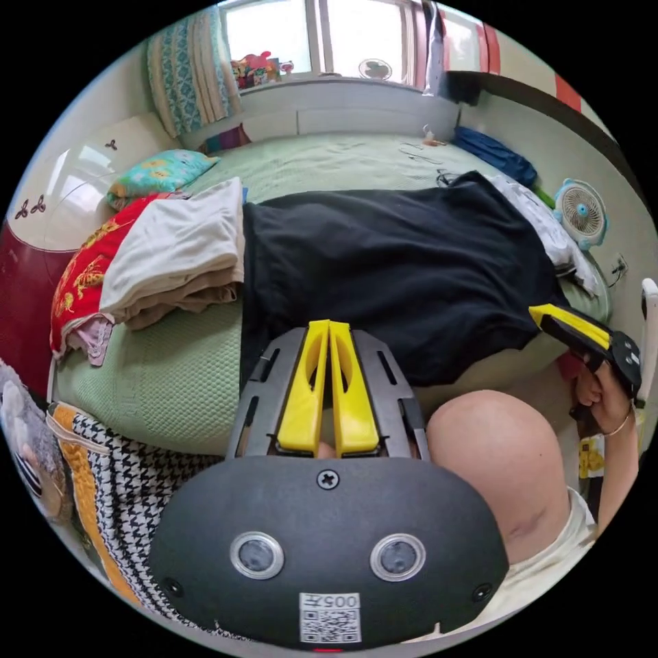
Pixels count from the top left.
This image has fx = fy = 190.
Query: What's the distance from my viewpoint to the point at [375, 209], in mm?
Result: 344 mm.
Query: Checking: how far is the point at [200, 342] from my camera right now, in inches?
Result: 9.9 in.
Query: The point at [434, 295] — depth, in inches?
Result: 10.1 in.
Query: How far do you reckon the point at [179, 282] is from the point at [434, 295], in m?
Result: 0.375 m.
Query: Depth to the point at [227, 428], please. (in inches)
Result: 8.5 in.
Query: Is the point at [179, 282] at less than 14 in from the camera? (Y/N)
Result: Y.
